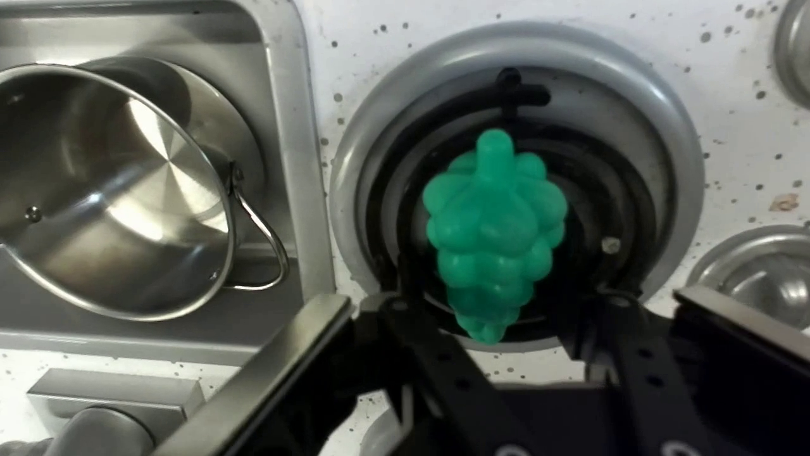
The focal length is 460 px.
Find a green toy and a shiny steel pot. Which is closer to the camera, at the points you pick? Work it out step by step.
Green toy: pixel (496, 206), depth: about 12.8 cm
Shiny steel pot: pixel (130, 157), depth: about 24.9 cm
Compare the depths: 12.8 < 24.9
Closer to the camera: green toy
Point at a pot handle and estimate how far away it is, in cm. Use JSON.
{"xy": [276, 249], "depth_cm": 21.7}
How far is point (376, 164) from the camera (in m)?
0.17
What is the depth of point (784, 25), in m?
0.14
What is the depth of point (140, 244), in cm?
25.4
